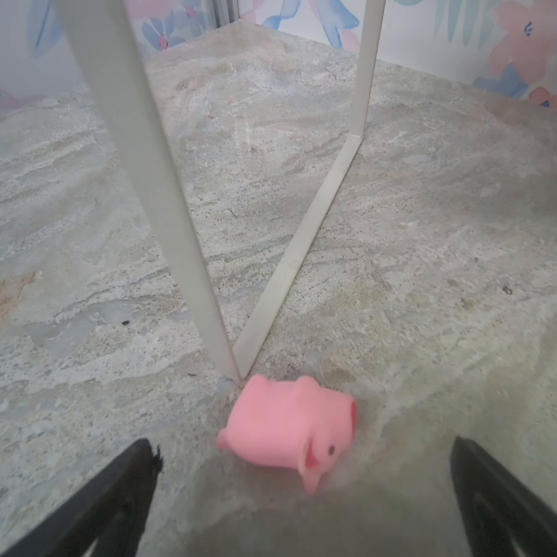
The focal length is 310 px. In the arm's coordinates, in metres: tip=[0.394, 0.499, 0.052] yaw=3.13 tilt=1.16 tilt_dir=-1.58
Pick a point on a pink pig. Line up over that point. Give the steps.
Pink pig: at (292, 420)
Going straight down, the gripper lands at: (300, 462)
Offset right in the picture ~ -0.003 m
Offset up in the picture ~ 0.011 m
Picture right, in the arm's axes = (cos(yaw), sin(yaw)) = (cos(3.13), sin(3.13)) = (-1.000, 0.012)
Picture up, in the arm's axes = (-sin(yaw), cos(yaw)) = (-0.012, -1.000)
Move = offset right * picture right + offset up * picture up = -0.003 * (-1.000, 0.012) + 0.011 * (-0.012, -1.000) = (0.003, -0.011) m
Goal = tip + move = (0.394, 0.499) + (0.003, -0.011) = (0.397, 0.488) m
Length of the move = sqrt(0.003**2 + (-0.011)**2) = 0.011 m
Lined up already (within 0.02 m)? 0.011 < 0.02, so yes
